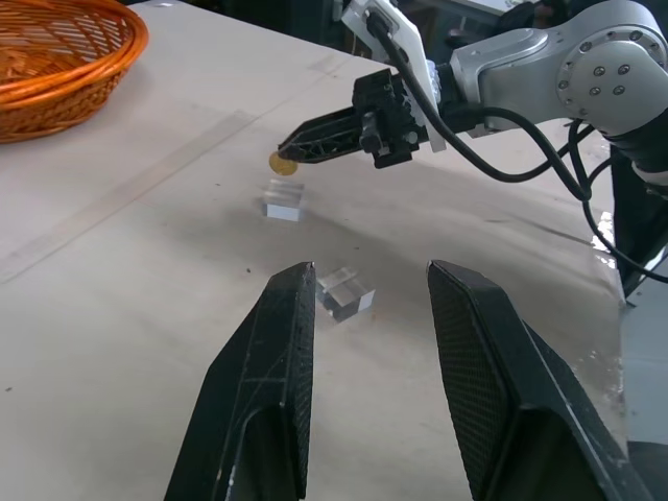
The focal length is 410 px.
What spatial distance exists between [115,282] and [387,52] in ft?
0.721

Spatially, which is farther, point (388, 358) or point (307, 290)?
point (388, 358)

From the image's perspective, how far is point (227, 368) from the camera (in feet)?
0.217

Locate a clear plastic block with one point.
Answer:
[282,201]

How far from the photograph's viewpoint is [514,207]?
384mm

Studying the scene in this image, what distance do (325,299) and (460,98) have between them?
0.152 metres

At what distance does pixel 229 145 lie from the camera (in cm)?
39.9

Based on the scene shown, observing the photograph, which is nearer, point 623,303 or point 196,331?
point 196,331

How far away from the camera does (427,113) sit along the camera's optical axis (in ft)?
0.774

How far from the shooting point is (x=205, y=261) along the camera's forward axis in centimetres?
28.9

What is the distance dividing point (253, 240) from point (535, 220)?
253mm

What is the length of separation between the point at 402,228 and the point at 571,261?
0.144 metres

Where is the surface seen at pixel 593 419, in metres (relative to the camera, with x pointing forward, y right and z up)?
(0.061, 0.039, -0.025)

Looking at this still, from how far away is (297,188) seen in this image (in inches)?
13.16

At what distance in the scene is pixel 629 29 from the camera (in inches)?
8.12

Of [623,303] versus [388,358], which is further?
[623,303]

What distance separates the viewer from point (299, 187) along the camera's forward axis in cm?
33.5

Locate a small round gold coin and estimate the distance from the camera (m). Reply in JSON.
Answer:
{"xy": [282, 163], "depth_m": 0.321}

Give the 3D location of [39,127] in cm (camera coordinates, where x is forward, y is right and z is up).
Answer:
(34.5, -25.1, 10.6)
